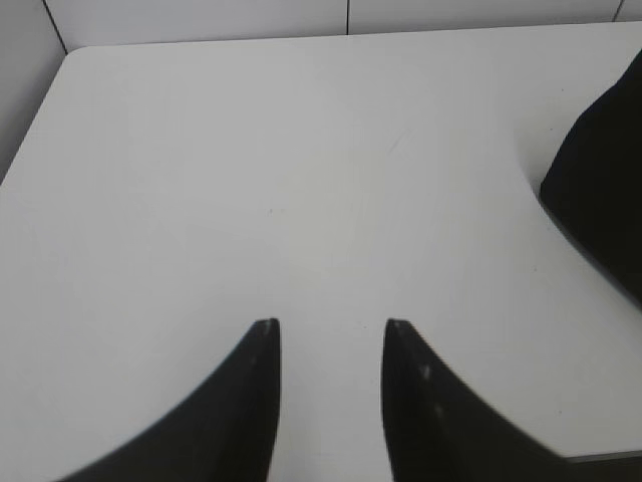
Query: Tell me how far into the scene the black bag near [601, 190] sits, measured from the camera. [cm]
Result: Somewhere near 40.8cm.
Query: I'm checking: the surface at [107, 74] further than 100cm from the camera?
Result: no
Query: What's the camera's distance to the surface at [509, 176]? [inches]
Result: Around 19.8in.
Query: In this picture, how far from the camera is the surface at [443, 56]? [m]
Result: Approximately 0.663m.
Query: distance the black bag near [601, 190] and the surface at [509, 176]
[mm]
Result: The distance is about 105mm.
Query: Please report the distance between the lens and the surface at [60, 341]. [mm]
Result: 383mm from the camera.
